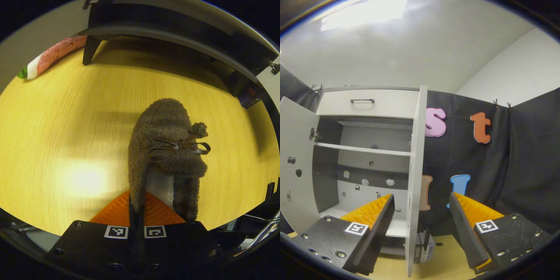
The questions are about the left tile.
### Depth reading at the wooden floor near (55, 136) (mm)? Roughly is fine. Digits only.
159

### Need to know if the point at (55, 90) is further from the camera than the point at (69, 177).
yes

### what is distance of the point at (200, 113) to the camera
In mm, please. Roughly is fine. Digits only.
231

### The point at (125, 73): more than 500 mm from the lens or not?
no

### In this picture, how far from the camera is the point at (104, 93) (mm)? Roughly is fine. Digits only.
200

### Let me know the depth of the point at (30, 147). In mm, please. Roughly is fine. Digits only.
144

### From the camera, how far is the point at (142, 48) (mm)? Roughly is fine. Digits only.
282

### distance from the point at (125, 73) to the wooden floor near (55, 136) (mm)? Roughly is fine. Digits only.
198

